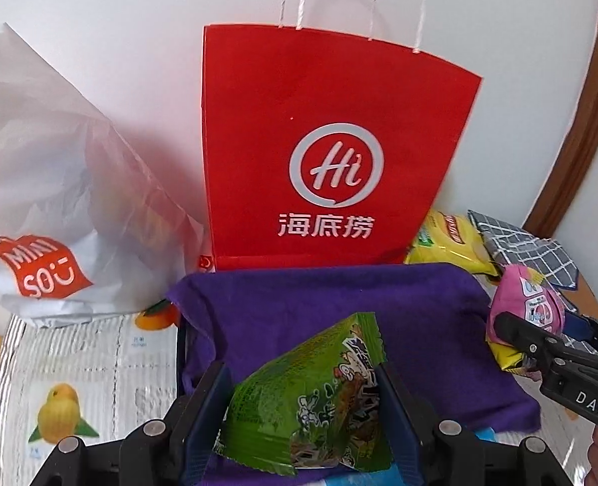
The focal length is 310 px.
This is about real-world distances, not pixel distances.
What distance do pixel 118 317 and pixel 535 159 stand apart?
0.742m

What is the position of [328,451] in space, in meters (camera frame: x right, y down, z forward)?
(0.009, 0.062, 0.077)

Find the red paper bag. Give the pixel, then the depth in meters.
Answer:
(332, 152), 0.255 meters

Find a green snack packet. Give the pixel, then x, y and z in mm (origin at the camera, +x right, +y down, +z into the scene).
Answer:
[312, 423], at (4, 47, 71)

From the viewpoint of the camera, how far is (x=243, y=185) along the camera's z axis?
26.2 cm

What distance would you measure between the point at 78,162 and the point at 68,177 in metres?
0.013

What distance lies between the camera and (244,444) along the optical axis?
7.5cm

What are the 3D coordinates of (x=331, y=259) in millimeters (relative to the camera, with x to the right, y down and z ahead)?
(35, 18, 335)

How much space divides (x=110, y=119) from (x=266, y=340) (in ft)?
0.996

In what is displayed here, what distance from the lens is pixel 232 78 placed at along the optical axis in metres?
0.197

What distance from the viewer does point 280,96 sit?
0.704 ft

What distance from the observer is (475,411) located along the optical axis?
0.240 m

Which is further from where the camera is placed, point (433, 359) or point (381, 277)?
point (381, 277)

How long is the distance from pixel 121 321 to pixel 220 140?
0.217 m

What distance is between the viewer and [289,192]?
0.275 meters

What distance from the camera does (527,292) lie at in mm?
155

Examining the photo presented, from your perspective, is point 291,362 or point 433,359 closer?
point 291,362

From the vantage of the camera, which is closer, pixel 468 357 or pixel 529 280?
pixel 529 280

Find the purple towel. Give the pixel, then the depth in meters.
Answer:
(331, 296), 0.341 meters

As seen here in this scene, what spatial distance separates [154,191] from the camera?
0.278 metres

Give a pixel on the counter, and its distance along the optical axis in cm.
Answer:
(116, 373), 24.2 cm
